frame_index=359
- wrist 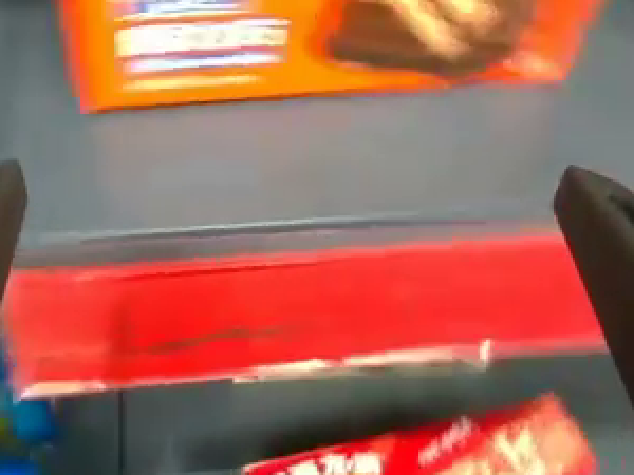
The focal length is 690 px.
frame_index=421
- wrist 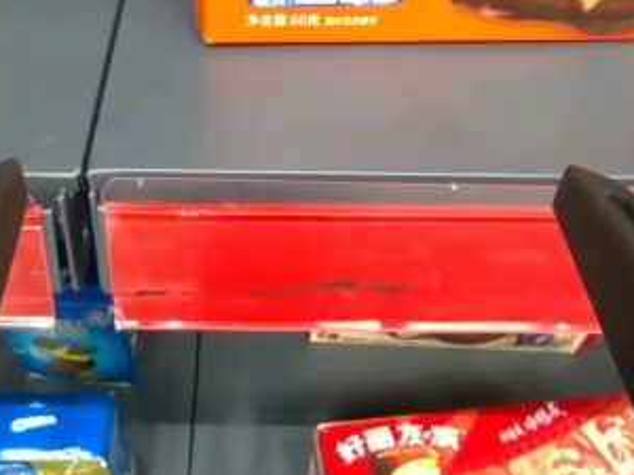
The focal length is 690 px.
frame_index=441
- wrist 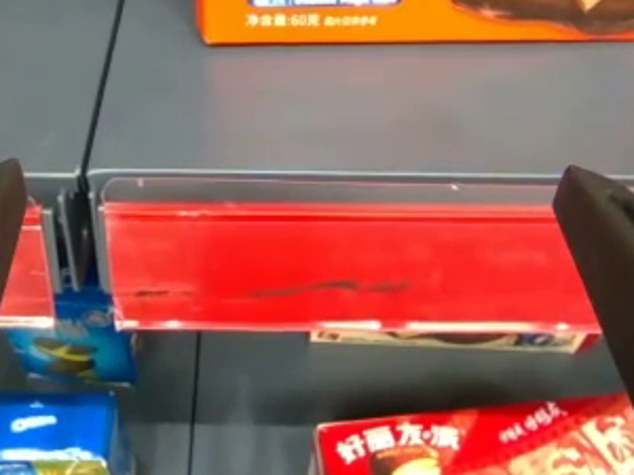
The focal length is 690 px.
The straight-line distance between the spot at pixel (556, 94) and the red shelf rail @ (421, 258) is three inches.
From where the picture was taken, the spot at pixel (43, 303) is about eight inches away.
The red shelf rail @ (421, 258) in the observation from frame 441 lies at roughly eight inches from the camera.
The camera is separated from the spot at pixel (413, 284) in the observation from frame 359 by nine inches.
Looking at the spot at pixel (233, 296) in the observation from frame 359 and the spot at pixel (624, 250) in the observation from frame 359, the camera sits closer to the spot at pixel (624, 250) in the observation from frame 359.
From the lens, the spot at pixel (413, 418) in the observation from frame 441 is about eighteen inches away.
